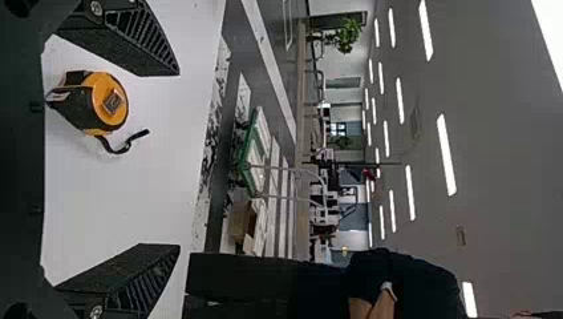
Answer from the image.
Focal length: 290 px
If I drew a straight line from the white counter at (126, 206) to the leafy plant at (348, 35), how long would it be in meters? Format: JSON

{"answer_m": 9.10}

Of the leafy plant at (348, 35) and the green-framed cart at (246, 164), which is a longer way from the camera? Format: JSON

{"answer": "leafy plant"}

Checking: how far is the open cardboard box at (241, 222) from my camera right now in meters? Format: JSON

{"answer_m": 2.84}

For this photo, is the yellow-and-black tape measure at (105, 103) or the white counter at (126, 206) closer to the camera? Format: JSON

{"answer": "yellow-and-black tape measure"}

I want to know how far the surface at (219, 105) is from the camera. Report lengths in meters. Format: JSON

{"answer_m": 2.68}

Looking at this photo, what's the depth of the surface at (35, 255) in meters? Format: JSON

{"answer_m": 0.09}

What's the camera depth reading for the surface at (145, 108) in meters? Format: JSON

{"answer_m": 0.49}

